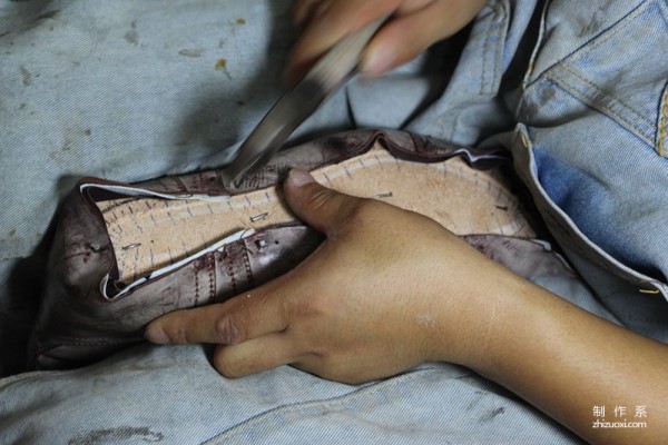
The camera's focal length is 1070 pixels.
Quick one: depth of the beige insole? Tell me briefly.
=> The camera is separated from the beige insole by 23.4 inches.
